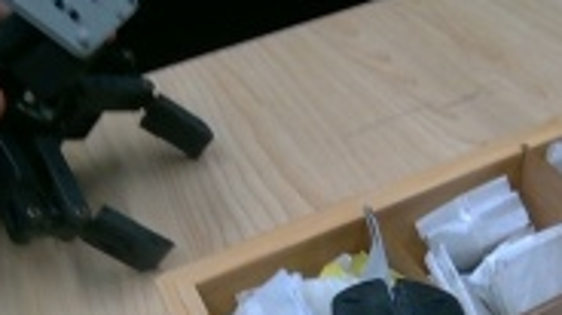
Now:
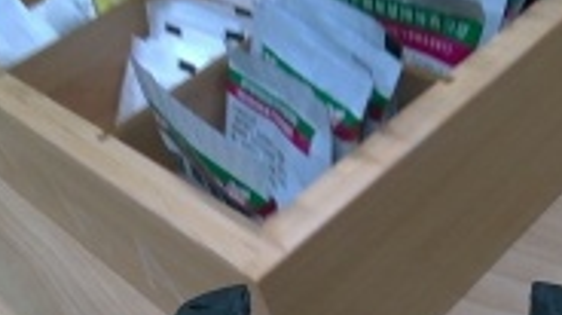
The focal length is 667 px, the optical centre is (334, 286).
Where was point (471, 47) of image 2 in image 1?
out of view
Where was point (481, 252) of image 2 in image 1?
out of view
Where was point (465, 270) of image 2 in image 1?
out of view
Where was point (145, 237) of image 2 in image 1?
out of view
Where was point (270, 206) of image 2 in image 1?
out of view
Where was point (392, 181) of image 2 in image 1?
out of view
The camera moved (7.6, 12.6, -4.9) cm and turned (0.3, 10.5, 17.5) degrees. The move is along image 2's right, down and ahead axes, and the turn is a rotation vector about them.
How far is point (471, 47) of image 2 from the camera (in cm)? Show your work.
Match in image 1: out of view, so can't triangulate
Depth: about 18.7 cm
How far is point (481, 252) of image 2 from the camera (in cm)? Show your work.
Match in image 1: out of view, so can't triangulate
Depth: about 22.0 cm
